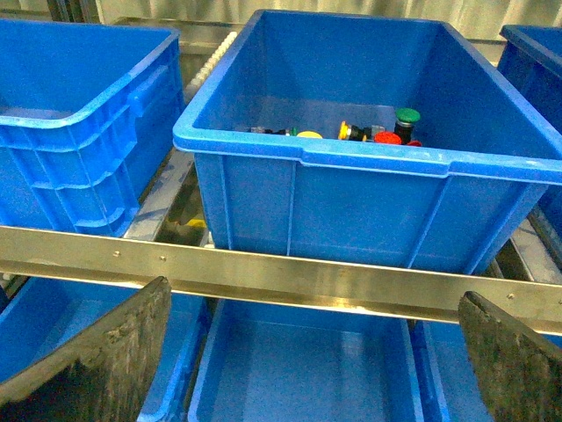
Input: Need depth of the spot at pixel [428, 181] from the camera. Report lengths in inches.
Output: About 12.2 inches.
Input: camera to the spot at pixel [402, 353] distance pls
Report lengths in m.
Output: Estimated at 0.770 meters.
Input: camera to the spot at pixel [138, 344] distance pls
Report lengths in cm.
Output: It's about 8.3 centimeters away.
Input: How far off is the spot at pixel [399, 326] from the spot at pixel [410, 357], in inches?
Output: I get 3.0 inches.
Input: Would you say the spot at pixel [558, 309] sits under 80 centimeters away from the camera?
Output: Yes
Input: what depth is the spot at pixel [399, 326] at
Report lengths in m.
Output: I'd say 0.806 meters.
